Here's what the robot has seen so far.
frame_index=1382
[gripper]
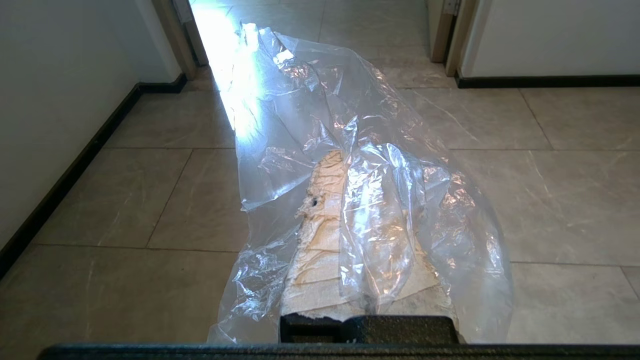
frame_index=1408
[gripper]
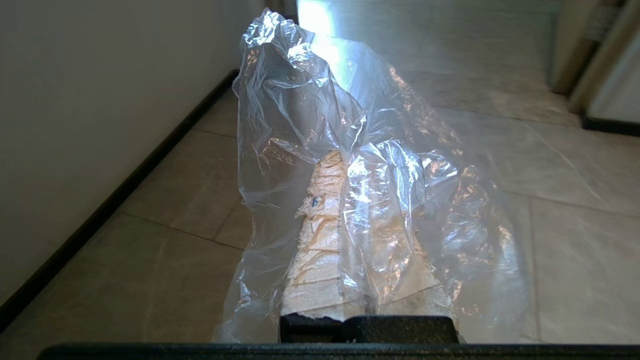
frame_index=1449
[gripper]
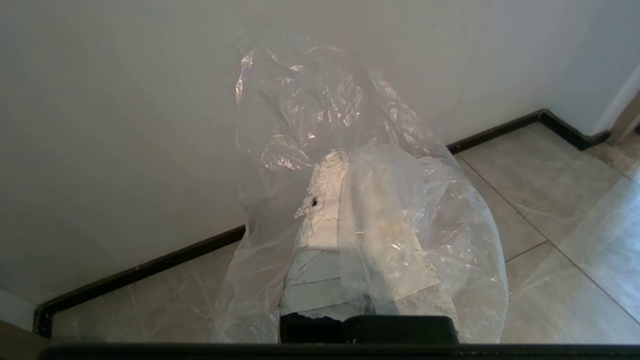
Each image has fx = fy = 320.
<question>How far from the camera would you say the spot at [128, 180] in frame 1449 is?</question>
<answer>25.5 inches</answer>
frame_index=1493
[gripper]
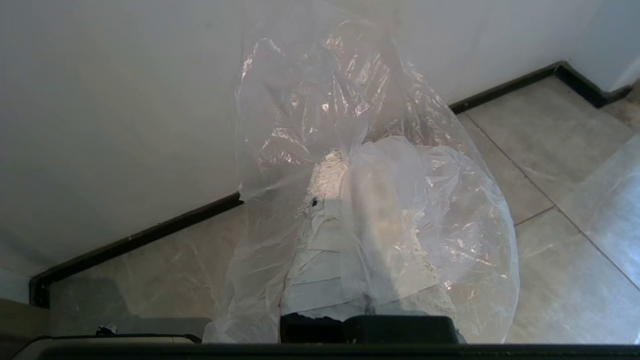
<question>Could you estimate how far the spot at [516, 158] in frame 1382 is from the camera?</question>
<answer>41.0 inches</answer>
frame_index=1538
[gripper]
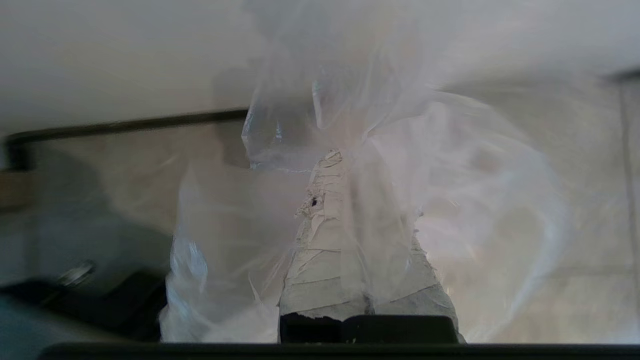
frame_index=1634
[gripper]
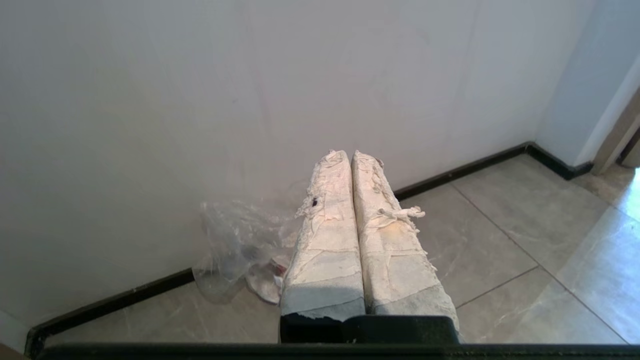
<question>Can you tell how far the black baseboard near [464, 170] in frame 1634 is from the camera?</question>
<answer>44.0 inches</answer>
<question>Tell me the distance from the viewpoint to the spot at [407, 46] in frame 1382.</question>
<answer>62.8 inches</answer>
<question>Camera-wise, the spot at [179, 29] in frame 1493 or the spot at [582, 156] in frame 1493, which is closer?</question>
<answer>The spot at [179, 29] in frame 1493</answer>
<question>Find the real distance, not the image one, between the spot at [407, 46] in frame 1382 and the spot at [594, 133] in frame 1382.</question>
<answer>34.2 inches</answer>
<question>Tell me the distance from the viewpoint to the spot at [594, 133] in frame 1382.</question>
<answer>43.2 inches</answer>
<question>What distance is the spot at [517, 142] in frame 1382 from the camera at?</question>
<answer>43.0 inches</answer>
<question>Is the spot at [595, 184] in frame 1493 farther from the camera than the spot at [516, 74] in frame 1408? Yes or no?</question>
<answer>No</answer>
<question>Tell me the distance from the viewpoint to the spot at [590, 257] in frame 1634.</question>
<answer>34.0 inches</answer>
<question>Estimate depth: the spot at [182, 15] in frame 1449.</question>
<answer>19.5 inches</answer>
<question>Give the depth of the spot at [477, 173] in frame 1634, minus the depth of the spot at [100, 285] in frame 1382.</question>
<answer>11.9 inches</answer>
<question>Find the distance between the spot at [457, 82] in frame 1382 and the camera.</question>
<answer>52.2 inches</answer>
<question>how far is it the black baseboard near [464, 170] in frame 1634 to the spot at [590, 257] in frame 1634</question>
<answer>16.5 inches</answer>
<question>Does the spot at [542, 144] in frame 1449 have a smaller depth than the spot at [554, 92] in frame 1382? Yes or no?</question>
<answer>Yes</answer>
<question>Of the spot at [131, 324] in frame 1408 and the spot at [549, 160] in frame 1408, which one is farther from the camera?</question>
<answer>The spot at [549, 160] in frame 1408</answer>
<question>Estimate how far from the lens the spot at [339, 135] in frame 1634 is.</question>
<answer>31.5 inches</answer>
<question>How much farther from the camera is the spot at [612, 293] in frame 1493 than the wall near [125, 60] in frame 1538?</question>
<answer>12.4 inches</answer>
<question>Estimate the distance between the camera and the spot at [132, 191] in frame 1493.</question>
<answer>27.1 inches</answer>
